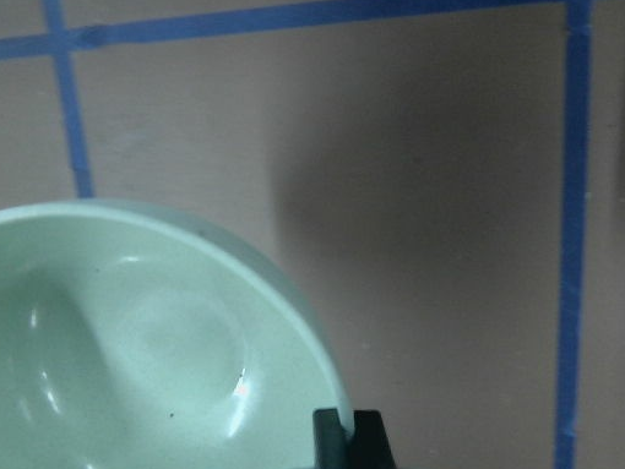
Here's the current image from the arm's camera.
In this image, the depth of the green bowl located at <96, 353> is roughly 20.7 cm.
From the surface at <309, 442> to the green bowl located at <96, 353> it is 8.6 cm.
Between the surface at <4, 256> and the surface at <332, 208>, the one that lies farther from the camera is the surface at <332, 208>.
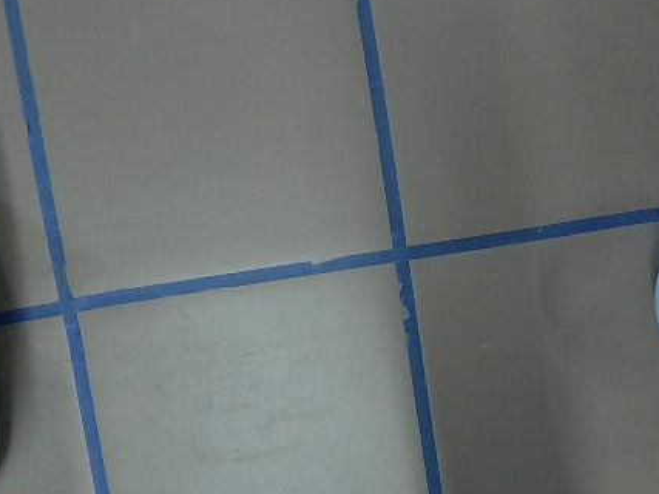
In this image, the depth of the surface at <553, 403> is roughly 51.8 cm.
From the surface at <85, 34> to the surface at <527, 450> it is 42.9 cm.
